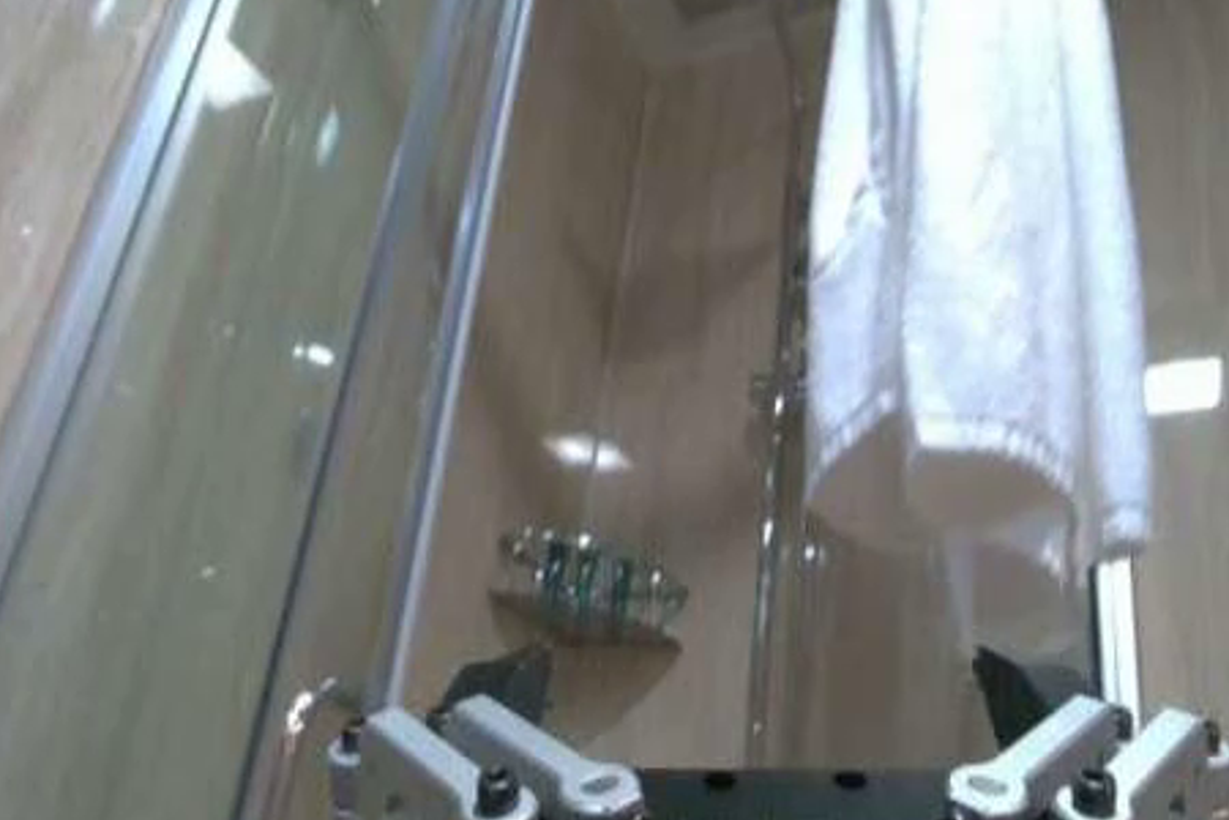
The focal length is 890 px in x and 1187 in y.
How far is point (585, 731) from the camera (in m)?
1.444
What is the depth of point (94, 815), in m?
0.658
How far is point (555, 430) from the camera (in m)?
1.509
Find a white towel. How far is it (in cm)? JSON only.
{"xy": [973, 293], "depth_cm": 54.3}
